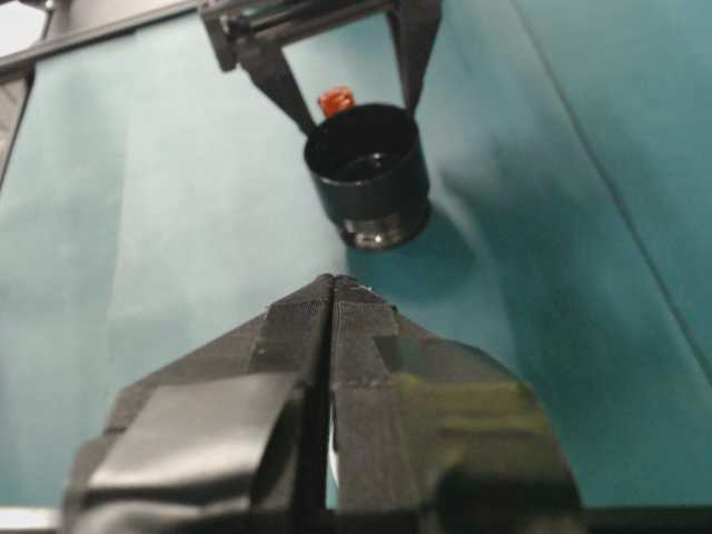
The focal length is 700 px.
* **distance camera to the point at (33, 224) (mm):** 552
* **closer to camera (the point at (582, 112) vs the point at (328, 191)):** point at (328, 191)
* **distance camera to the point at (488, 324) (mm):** 397
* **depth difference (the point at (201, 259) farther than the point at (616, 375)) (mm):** 123
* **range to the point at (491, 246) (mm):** 432
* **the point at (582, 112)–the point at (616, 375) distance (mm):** 214
